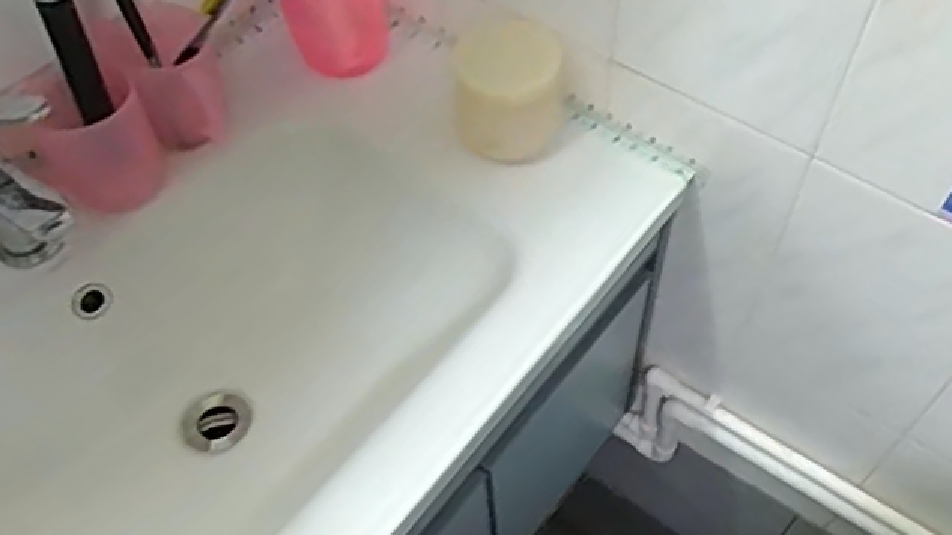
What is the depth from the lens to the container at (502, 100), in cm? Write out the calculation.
Edges: (509, 18), (509, 164)
Real size parallel to the image plane ~ 13.1 cm
Apparent size = 164 - 18 = 146 px
Focal length ~ 840 px
Distance = focal length * real size / apparent size = 840 * 13.1 / 146 = 75.4 cm
